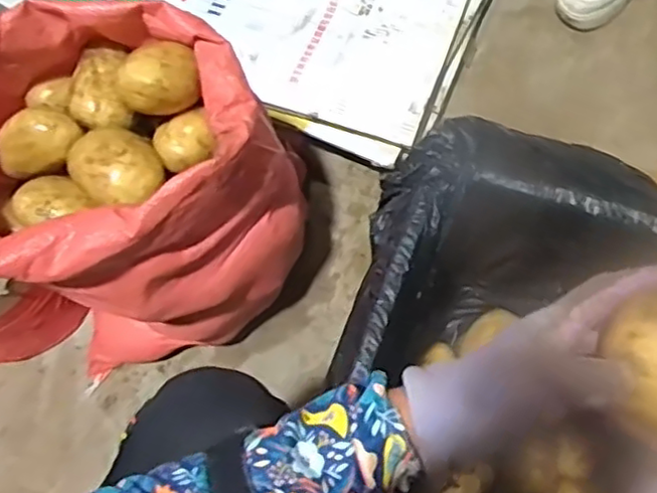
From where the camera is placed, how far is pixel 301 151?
0.985 metres

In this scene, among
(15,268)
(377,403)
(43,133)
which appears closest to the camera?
(377,403)

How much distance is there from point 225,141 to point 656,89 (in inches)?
27.40

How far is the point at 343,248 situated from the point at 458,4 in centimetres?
41.2

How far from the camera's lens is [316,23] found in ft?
3.185

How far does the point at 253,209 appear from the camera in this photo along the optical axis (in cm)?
70.5

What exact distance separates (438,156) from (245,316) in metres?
0.385

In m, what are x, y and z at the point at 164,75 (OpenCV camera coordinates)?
(-0.150, -0.161, 0.632)

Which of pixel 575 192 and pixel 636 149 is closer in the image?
pixel 575 192

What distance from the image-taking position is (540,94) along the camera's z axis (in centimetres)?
97.9

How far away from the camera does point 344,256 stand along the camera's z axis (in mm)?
954

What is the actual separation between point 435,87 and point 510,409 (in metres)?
0.658

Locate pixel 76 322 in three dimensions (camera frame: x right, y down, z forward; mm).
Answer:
(-334, 99, 965)

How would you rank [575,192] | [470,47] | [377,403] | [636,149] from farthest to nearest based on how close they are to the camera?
[470,47] → [636,149] → [575,192] → [377,403]

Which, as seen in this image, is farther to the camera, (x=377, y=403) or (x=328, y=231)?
(x=328, y=231)

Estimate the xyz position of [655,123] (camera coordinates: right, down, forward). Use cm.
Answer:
(49.6, -18.6, 92.1)

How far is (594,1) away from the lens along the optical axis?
3.149ft

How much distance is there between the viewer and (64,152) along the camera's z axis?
0.691 metres

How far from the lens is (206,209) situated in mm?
637

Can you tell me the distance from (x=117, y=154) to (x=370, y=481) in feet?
1.393

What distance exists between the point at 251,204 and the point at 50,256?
18.6 cm

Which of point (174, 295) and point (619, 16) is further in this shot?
point (619, 16)

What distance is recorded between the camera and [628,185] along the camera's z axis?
0.564m
